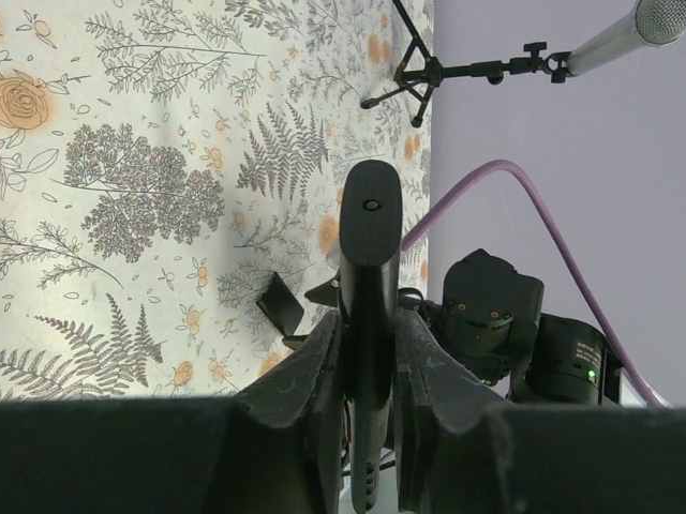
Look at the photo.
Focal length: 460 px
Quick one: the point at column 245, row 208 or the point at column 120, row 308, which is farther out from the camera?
The point at column 245, row 208
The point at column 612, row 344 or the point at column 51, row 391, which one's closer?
The point at column 51, row 391
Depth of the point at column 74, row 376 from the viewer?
295 mm
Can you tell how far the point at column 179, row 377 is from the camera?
368 mm
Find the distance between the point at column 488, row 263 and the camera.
318 mm
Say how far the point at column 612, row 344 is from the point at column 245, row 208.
336 mm
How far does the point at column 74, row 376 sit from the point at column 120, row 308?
49 mm
